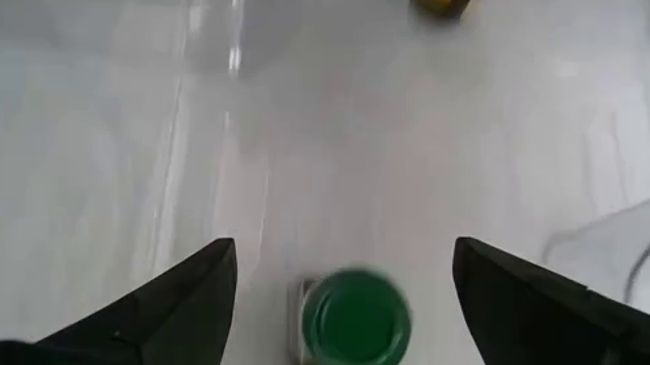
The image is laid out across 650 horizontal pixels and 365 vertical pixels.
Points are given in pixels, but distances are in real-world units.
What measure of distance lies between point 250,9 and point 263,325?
0.719 ft

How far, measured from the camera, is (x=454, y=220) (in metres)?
0.298

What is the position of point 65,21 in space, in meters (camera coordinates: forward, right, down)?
(0.286, -0.178, -0.110)

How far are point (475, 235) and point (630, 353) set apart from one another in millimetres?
248

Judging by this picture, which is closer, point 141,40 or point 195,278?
point 195,278

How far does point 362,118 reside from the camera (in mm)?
307

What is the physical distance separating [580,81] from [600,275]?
5.90 inches

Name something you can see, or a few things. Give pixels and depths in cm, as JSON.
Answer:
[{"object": "green jar", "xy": [356, 321], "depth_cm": 16.8}]

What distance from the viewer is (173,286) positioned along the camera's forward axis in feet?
0.247

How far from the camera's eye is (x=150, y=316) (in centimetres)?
6.4

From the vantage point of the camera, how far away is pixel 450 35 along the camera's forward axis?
13.24 inches

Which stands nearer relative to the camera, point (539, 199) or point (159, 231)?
point (159, 231)

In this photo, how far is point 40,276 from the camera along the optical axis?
24.5 cm

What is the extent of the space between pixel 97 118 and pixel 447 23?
264 mm

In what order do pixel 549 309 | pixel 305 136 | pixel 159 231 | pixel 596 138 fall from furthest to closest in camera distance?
pixel 596 138, pixel 305 136, pixel 159 231, pixel 549 309

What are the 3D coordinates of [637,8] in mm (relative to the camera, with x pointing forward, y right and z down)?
(374, 265, -148)

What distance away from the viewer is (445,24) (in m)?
0.337

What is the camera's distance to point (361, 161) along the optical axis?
29.8cm
